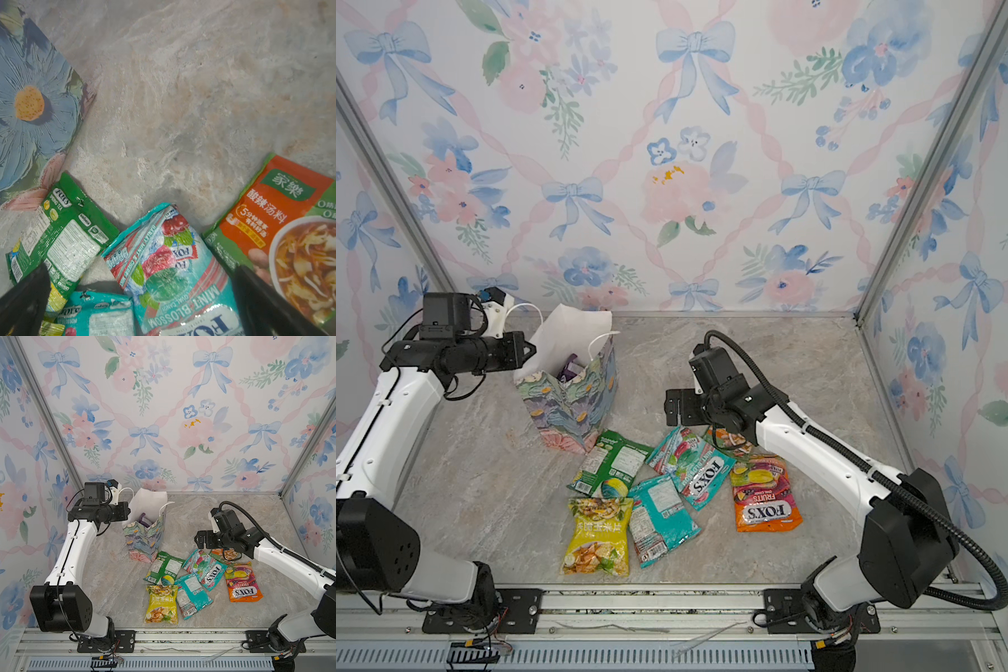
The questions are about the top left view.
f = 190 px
**How far apart are the fingertips and the green tea-candy packet at (59, 241)?**
8.1 inches

**how far left-right is the orange-and-green soup packet at (300, 233) relative to the hand**
6.6 inches to the right

**Suppose you drive the end effector forward by 7 inches. Would you still come up short of the orange-and-green soup packet at (300, 233)?**
nope

